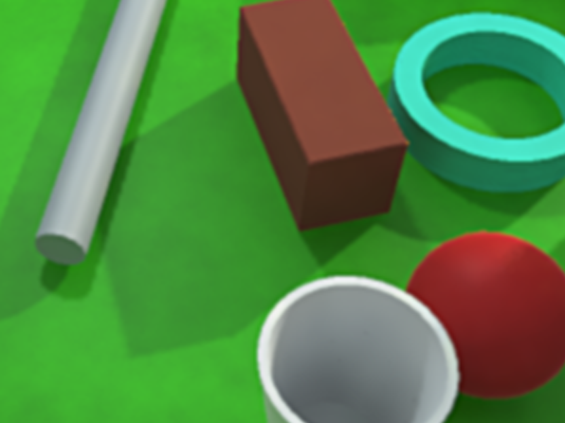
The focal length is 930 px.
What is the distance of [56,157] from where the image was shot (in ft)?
1.549

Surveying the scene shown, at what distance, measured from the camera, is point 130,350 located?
411mm

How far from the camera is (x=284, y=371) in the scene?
0.364 metres

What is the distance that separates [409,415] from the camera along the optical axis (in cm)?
36.2

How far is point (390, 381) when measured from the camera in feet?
1.221

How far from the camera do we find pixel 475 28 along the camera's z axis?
0.513 meters

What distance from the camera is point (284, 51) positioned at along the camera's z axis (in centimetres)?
45.4

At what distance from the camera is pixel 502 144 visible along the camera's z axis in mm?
466

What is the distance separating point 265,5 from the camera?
473 mm
